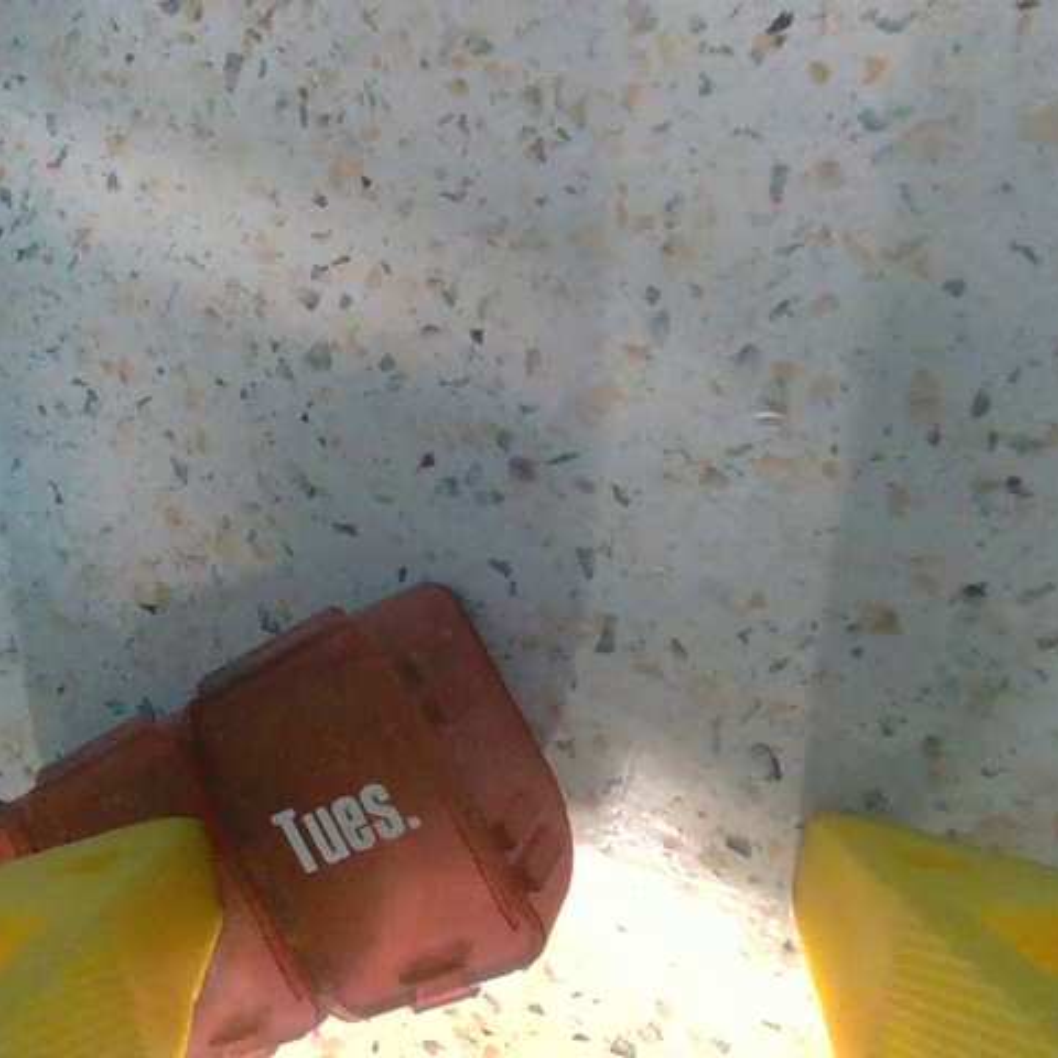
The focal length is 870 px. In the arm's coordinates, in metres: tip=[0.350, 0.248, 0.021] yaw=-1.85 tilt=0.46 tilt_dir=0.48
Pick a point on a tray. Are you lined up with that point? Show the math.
Tray: pixel (366, 849)
Where the gripper would land: (503, 858)
Gap right in the image ≈ -0.011 m
Gap up in the image ≈ 0.005 m
Image right, in the arm's axes = (cos(yaw), sin(yaw)) = (cos(-1.85), sin(-1.85)) = (-0.276, -0.961)
Image up, in the arm's axes = (-sin(yaw), cos(yaw)) = (0.961, -0.276)
Move = gap right · image right + gap up · image up = -0.011 · (-0.276, -0.961) + 0.005 · (0.961, -0.276) = (0.008, 0.009) m
Goal = tip + move = (0.350, 0.248) + (0.008, 0.009) = (0.358, 0.257) m
Distance to move = √(0.008² + 0.009²) = 0.012 m
Lined up (within 0.02 m)? 0.012 < 0.02, so yes
